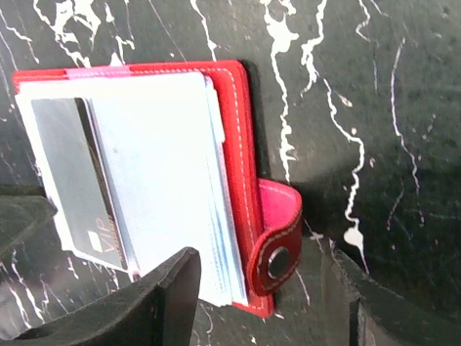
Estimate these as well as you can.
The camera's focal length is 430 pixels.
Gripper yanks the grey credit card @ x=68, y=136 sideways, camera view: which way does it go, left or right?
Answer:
right
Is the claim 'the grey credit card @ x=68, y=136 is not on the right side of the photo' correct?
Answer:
yes
